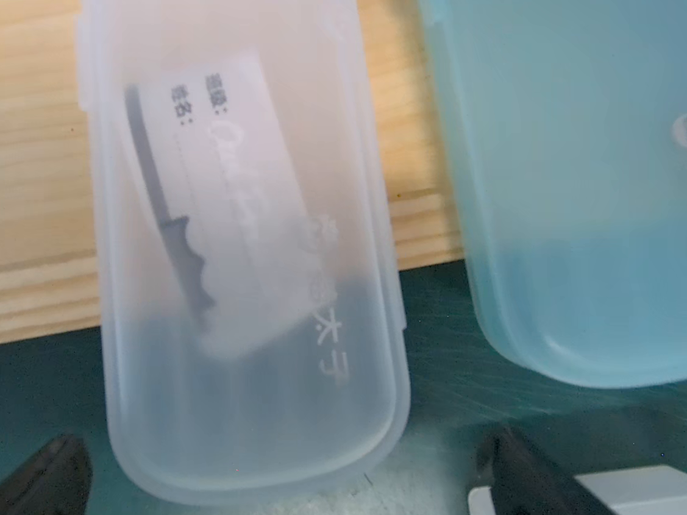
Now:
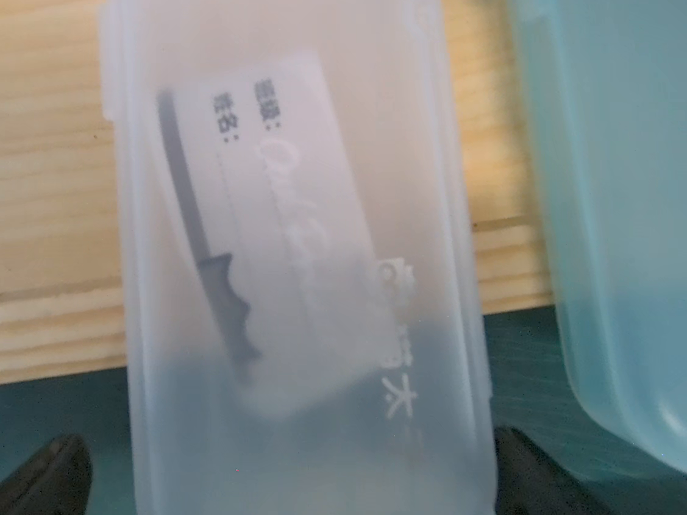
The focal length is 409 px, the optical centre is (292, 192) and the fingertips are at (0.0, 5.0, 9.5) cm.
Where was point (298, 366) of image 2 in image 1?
[246, 310]
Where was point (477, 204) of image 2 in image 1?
[400, 178]
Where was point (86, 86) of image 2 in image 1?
[63, 87]
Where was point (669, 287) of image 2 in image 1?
[543, 233]
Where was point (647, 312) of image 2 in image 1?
[526, 254]
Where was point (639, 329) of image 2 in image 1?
[521, 267]
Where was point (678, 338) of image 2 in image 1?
[553, 274]
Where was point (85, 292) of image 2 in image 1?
[64, 262]
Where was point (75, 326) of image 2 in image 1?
[54, 292]
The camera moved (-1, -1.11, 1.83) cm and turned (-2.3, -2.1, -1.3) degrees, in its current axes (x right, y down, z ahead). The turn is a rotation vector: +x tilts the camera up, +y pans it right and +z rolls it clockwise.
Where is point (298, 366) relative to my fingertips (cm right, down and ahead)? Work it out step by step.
In image 1: (246, 310)
Lens distortion: small
Corrected for the turn = (246, 310) rotated by (2.3, 2.1, 1.3) degrees = (259, 291)
Disparity in y = 291 - 366 = -75 px
Pixels from centre = 291 - 192 = 99 px
Depth = (focal length · move down - pixels from centre · move ahead) / disparity = (409 · (-1.11) - 99 · 1.83) / (-75) = (-453.99 - 181.17) / (-75) = -635.16 / (-75) = 8.5 cm
Right of the camera ≈ 0.1 cm
Down from the camera ≈ 3.4 cm
From the fingertips = (right, down, depth) - fingertips = (0.1, 3.4, 8.5) - (0.0, 5.0, 9.5) = (0.1, -1.6, -1.0) cm
Would the fingertips close on that exact spot? no
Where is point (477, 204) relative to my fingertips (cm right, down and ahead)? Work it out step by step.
In image 1: (400, 178)
Lens distortion: small
Corrected for the turn = (400, 178) rotated by (2.3, 2.1, 1.3) degrees = (417, 164)
Disparity in x = 417 - 477 = -60 px
Pixels from centre = 417 - 292 = 125 px
Depth = (focal length · move right - pixels from centre · move ahead) / disparity = (409 · (-1) - 125 · 1.83) / (-60) = (-409 - 228.75) / (-60) = -637.75 / (-60) = 10.6 cm
Right of the camera = (x - centre x) · depth / focal length = (477 - 292) · 10.6 / 409 = 4.8 cm
Down from the camera = (y - centre y) · depth / focal length = (204 - 192) · 10.6 / 409 = 0.3 cm
From the fingertips = (right, down, depth) - fingertips = (4.8, 0.3, 10.6) - (0.0, 5.0, 9.5) = (4.8, -4.7, 1.1) cm
Would the fingertips close on that exact spot? no
